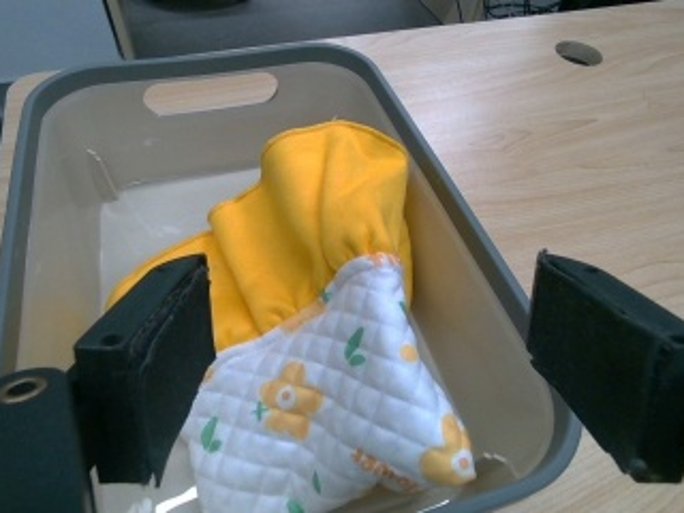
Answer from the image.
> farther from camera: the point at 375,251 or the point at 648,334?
The point at 375,251 lies farther out.
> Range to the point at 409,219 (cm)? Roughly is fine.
I'd say 25cm.
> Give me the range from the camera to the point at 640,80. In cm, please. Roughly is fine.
Close to 47cm.
